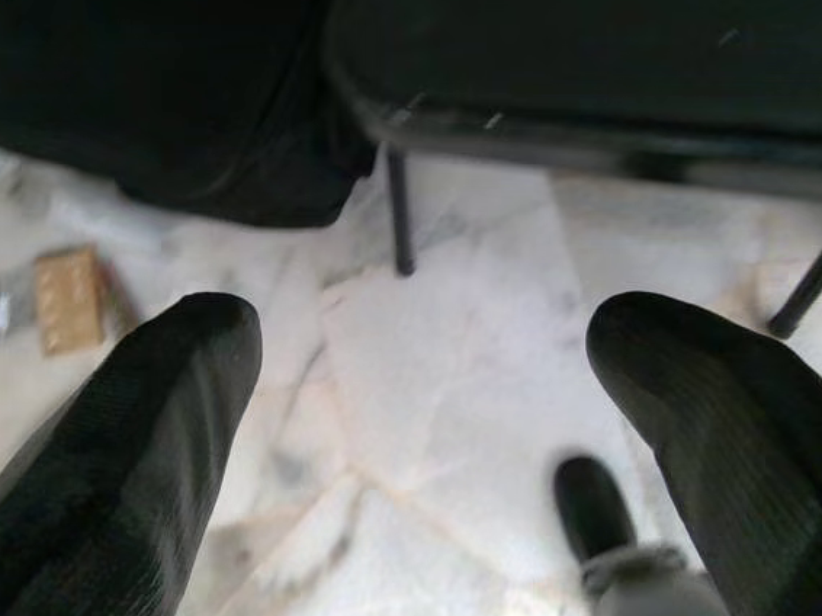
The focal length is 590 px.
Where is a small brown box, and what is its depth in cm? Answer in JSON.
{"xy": [68, 310], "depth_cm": 80.4}
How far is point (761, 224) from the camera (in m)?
0.650
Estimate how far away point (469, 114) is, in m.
0.298
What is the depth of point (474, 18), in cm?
30.3
